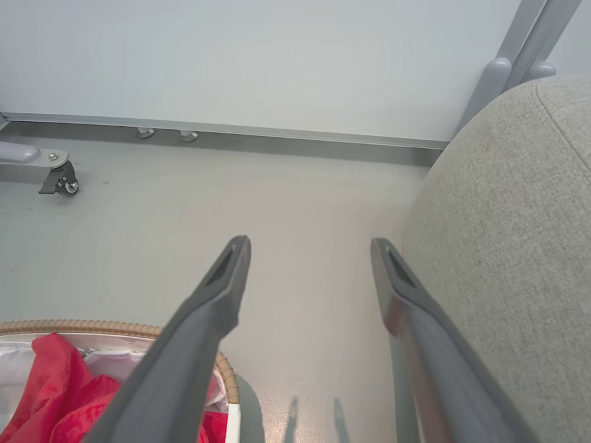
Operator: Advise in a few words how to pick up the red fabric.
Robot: Pinch a raised fold and lift gently.
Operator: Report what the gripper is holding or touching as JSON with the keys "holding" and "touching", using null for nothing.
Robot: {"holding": null, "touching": null}
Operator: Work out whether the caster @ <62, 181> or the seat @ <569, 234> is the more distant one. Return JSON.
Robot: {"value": "caster"}
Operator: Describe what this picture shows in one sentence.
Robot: A two-fingered gripper is above a smooth grey floor, with a rimmed basket of red fabric at lower left, a rounded grey upholstered piece on the right, and a white panel on a wheeled frame behind.
